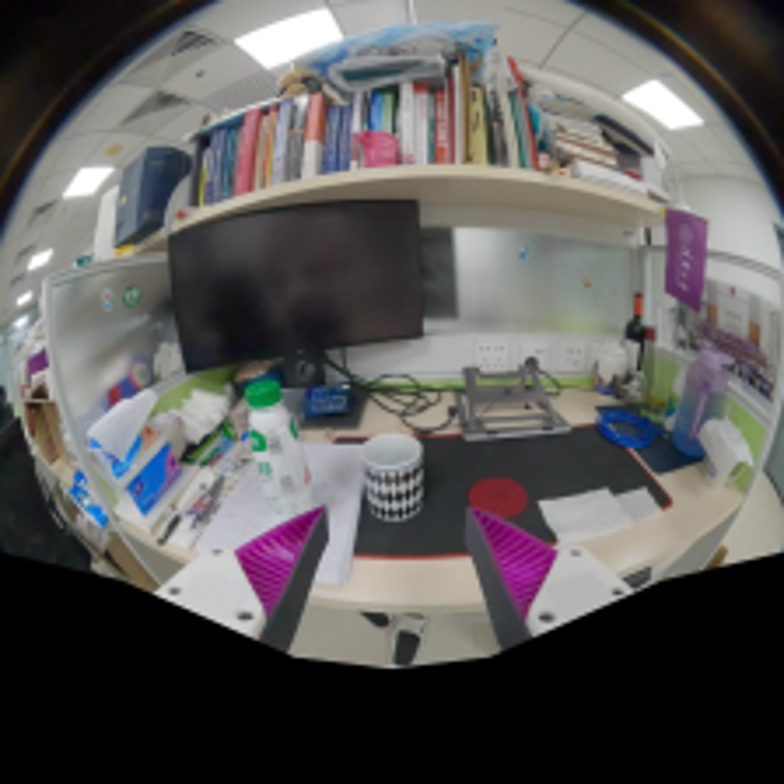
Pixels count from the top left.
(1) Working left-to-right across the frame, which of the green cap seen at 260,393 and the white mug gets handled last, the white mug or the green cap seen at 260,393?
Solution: the white mug
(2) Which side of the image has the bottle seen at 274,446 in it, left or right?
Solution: left
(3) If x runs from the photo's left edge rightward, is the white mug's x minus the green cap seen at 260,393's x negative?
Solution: no
